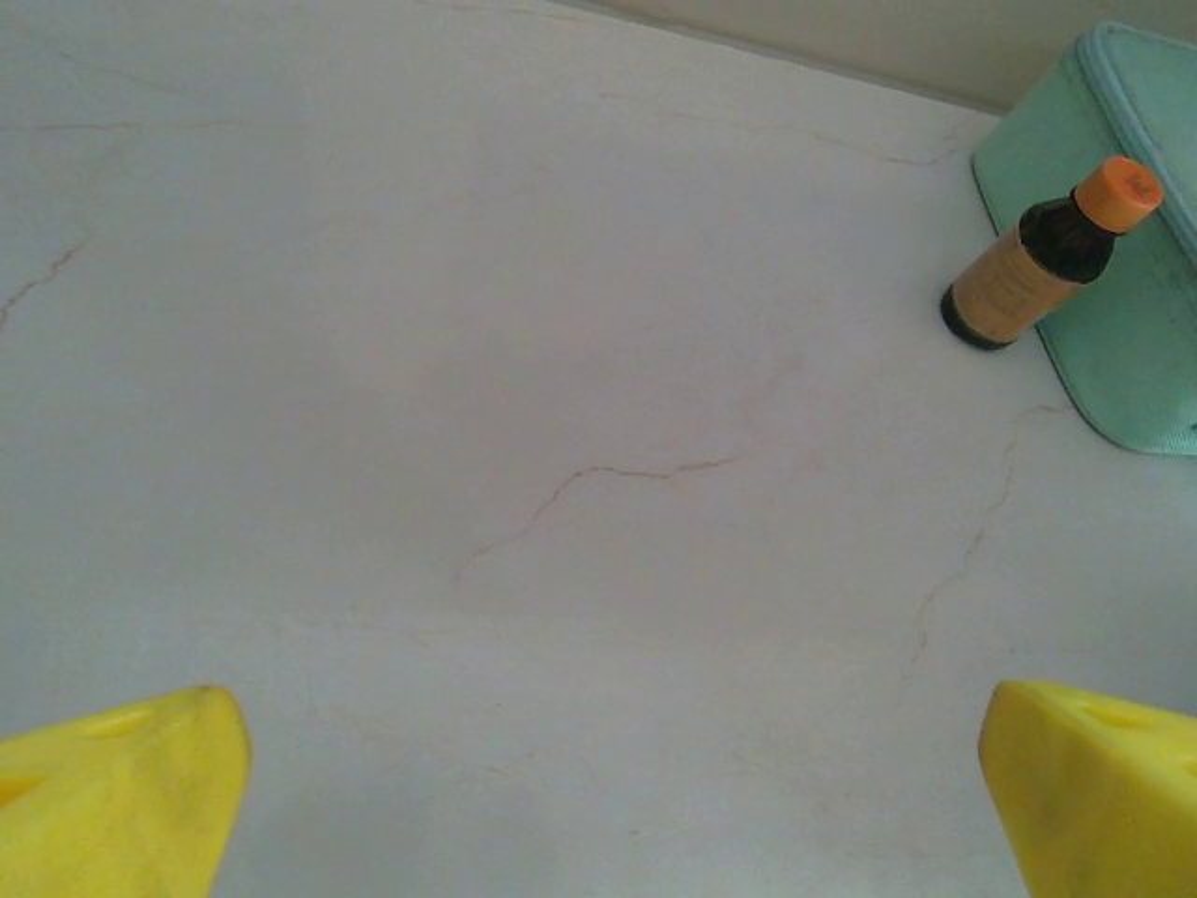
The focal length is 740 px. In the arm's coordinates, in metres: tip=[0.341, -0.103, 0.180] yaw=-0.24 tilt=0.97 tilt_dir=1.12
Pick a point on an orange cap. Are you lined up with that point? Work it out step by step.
Orange cap: pixel (1119, 195)
Where the gripper would land, going straight down: (463, 793)
Error right in the image ≈ 0.241 m
Error up in the image ≈ 0.221 m
Image right, in the arm's axes = (cos(yaw), sin(yaw)) = (cos(-0.24), sin(-0.24)) = (0.971, -0.238)
Image up, in the arm's axes = (-sin(yaw), cos(yaw)) = (0.238, 0.971)
Move = error right × image right + error up × image up = 0.241 × (0.971, -0.238) + 0.221 × (0.238, 0.971) = (0.287, 0.157) m
Goal = tip + move = (0.341, -0.103) + (0.287, 0.157) = (0.628, 0.054) m
Length of the move = √(0.287² + 0.157²) = 0.327 m
Lined up (within 0.02 m)? 0.327 ≥ 0.02, so no
